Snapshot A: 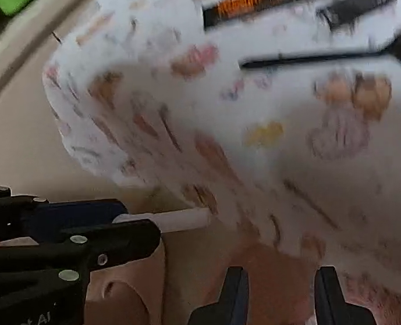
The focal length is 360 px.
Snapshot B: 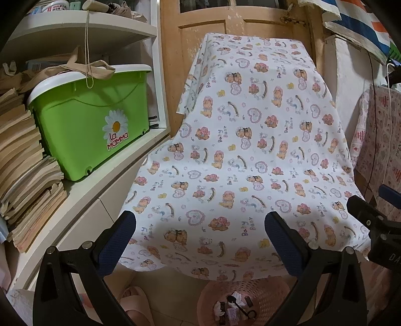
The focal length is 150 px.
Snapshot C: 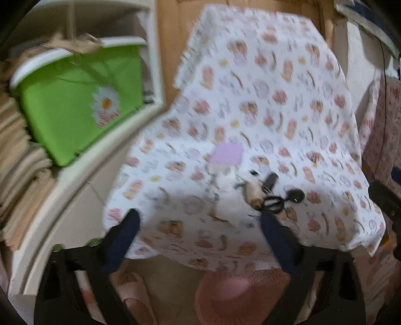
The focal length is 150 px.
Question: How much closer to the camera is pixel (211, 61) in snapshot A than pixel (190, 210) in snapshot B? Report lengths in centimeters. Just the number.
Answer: 6.4

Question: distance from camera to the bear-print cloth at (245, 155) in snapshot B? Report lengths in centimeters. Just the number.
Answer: 36.8

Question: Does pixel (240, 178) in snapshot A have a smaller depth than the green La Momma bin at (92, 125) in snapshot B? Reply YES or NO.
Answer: YES

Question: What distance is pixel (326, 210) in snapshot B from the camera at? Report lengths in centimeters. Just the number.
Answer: 22.5

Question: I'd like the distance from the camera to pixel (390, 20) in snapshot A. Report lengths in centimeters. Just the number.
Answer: 16.6

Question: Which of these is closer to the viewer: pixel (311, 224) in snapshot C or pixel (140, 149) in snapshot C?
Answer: pixel (311, 224) in snapshot C

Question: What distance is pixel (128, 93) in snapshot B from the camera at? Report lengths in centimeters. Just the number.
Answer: 42.3

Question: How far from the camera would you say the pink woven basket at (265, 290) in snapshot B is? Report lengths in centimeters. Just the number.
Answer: 34.0

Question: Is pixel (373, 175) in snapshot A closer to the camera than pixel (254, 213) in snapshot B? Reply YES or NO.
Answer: YES

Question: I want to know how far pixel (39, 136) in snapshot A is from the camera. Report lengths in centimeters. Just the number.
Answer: 47.3

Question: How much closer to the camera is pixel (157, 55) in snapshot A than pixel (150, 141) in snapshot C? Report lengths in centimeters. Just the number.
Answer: 11.6

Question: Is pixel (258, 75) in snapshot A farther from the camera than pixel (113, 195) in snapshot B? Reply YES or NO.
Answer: NO

